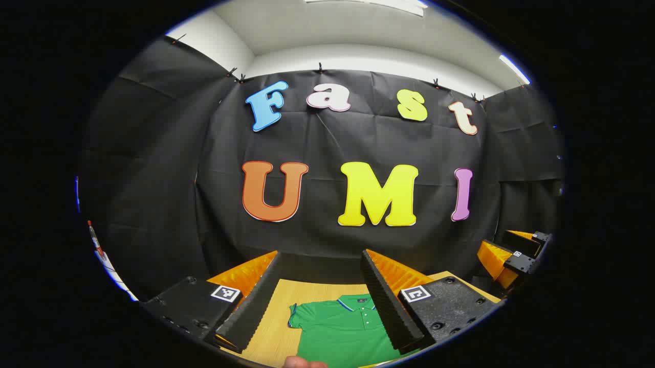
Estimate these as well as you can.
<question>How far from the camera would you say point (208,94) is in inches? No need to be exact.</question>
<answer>23 inches</answer>
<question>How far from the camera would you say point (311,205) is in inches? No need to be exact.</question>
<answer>26 inches</answer>
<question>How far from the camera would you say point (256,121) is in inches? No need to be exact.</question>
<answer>29 inches</answer>
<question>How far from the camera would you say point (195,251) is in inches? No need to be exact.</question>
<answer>20 inches</answer>
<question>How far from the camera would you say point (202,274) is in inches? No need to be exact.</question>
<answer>20 inches</answer>
